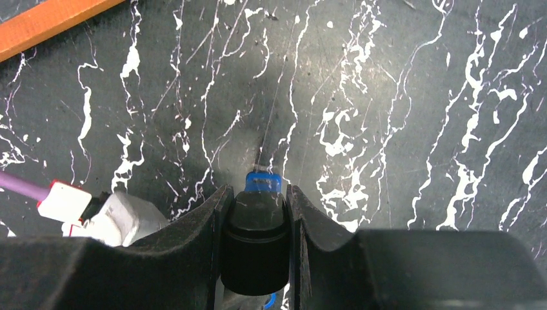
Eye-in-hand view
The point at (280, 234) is 14.0 cm above the table.
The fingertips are 10.9 cm off the table.
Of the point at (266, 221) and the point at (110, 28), the point at (110, 28) is lower.
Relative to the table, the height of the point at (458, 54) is 0.0 cm.
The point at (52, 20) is 2.5 cm above the table.
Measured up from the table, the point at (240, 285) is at 14.8 cm.
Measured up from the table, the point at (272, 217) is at 13.7 cm.
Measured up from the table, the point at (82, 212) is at 11.3 cm.
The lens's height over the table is 24.7 cm.
